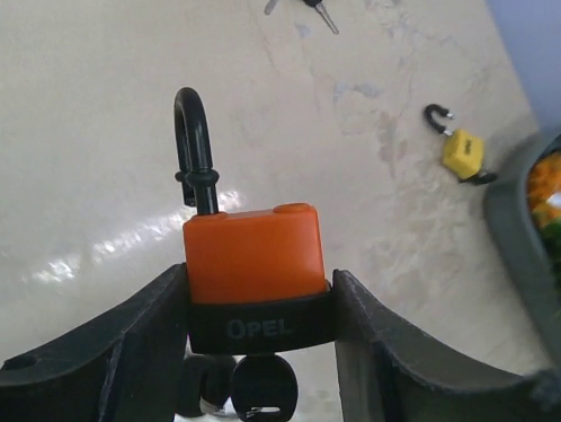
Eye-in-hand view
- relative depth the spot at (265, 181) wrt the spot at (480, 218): -131 millimetres
